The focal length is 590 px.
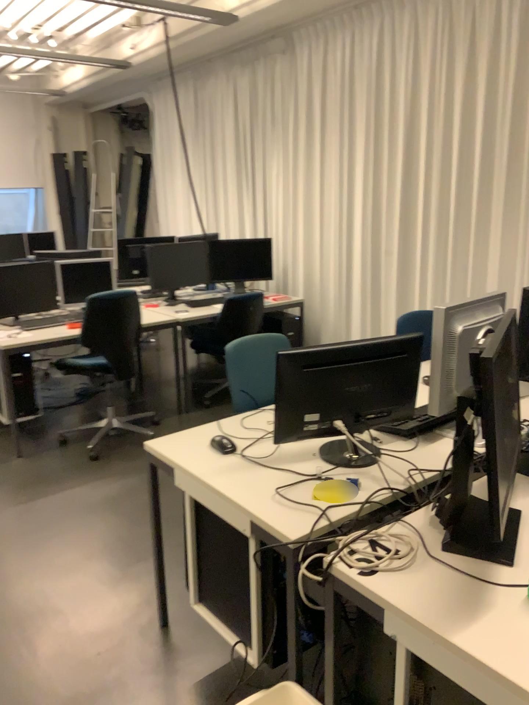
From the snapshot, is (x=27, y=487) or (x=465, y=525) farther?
(x=27, y=487)

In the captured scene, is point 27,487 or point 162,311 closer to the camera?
point 27,487

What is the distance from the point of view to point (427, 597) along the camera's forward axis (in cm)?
121

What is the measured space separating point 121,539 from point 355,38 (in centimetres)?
374

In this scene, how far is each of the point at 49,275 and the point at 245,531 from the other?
3.57m

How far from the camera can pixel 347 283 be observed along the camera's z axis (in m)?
4.81

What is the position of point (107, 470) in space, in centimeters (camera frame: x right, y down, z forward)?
(-92, 74, 348)

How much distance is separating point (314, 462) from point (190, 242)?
3.47 meters

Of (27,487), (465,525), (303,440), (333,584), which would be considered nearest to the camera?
(333,584)

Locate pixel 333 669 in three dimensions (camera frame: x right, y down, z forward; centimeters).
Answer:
(17, 80, 146)

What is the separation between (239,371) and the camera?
2.62 metres

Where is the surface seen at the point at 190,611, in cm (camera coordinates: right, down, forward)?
(-28, 101, 224)

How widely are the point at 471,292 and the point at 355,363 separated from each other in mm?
2349

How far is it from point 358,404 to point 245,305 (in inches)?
111

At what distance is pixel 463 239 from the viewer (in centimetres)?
388

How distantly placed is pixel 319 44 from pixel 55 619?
4260 millimetres

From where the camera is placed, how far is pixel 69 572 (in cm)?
251

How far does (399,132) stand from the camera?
4125mm

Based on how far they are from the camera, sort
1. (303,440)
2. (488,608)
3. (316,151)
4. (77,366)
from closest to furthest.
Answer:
(488,608) < (303,440) < (77,366) < (316,151)

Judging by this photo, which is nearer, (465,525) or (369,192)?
(465,525)

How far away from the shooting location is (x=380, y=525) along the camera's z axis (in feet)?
4.92

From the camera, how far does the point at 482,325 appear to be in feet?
5.95

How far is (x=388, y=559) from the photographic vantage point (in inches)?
52.7
